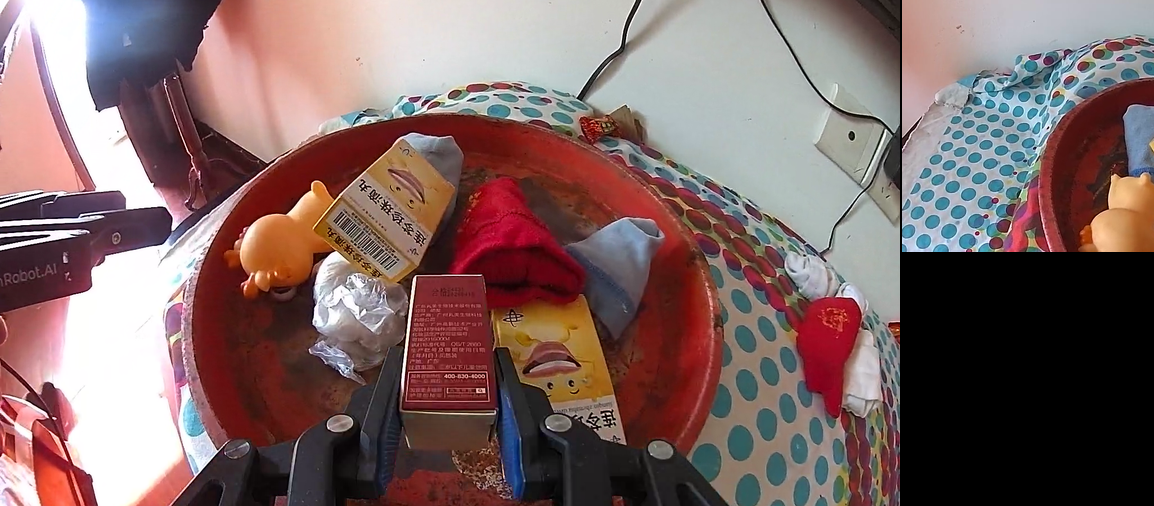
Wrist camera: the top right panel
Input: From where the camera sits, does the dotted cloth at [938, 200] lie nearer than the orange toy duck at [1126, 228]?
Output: no
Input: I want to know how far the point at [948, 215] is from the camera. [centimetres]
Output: 40.6
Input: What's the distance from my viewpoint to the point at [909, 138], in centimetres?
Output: 54.7
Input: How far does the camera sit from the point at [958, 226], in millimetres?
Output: 391
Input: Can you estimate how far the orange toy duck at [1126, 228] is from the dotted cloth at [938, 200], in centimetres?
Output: 33.8
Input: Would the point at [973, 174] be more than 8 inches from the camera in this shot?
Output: yes
